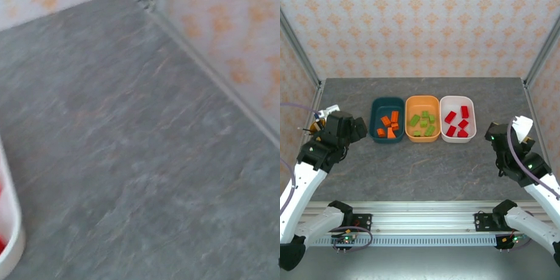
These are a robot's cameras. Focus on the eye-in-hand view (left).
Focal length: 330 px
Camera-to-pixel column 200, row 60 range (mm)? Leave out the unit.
555
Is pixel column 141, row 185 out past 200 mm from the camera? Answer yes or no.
yes
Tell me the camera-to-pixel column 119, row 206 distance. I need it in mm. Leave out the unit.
392
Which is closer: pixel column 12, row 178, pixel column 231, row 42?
pixel column 12, row 178
